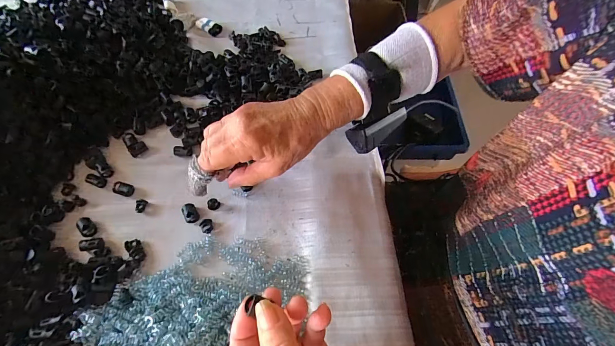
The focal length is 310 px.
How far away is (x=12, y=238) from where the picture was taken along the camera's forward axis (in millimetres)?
294

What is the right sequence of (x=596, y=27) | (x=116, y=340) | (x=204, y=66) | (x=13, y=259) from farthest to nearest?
(x=204, y=66) > (x=13, y=259) > (x=116, y=340) > (x=596, y=27)

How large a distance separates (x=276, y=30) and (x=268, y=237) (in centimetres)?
32.3

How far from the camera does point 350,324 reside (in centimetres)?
26.9

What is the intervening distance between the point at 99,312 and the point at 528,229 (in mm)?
355

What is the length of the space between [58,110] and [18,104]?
34 mm

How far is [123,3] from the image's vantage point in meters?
0.485

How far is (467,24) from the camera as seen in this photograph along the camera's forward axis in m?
0.277

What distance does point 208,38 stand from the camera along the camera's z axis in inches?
18.56

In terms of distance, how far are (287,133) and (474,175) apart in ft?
0.657

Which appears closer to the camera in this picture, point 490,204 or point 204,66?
point 490,204

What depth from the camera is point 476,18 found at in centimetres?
26.7

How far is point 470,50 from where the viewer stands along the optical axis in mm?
284

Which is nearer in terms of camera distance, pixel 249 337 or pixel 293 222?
pixel 249 337

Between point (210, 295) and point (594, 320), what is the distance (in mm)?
279

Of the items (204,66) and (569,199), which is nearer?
(569,199)

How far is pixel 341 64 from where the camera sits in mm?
431

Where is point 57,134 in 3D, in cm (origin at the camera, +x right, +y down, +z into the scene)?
(-28.4, -4.4, 35.2)

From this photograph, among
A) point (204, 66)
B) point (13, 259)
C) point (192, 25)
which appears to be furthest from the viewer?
point (192, 25)

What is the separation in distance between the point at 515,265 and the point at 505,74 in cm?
16.6

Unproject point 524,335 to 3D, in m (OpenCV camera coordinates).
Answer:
(0.167, 0.125, 0.239)

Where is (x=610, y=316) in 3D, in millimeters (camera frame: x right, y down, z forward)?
(180, 85, 184)

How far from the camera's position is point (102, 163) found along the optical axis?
1.170 feet
